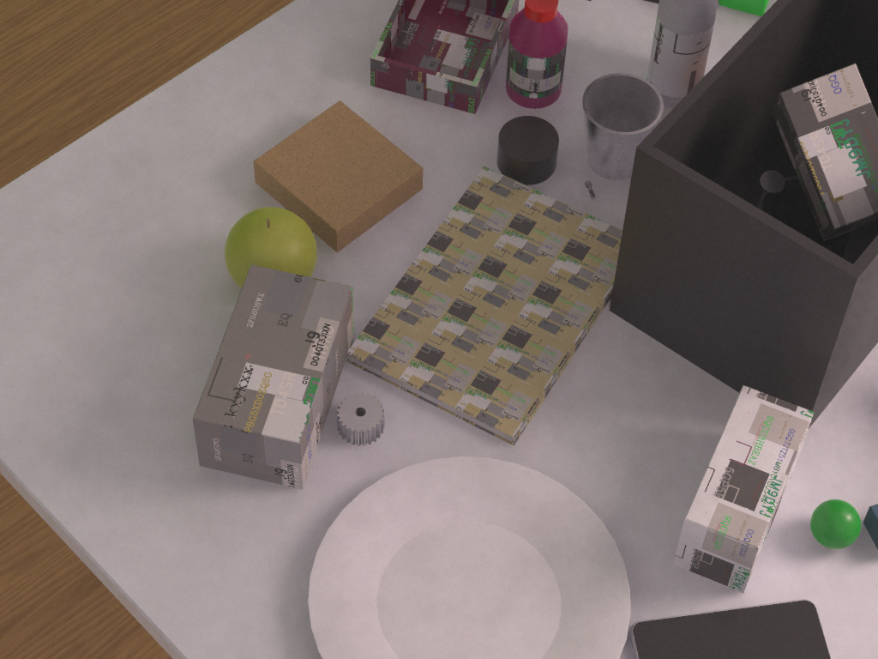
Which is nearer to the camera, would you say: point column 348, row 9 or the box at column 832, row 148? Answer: The box at column 832, row 148.
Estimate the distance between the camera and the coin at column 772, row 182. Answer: About 1.64 metres.
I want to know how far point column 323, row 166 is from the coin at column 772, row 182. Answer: About 0.40 metres.
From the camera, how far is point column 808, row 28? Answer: About 1.69 metres.
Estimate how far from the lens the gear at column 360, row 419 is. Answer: About 1.60 metres.
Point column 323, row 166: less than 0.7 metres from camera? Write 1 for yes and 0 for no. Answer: 0
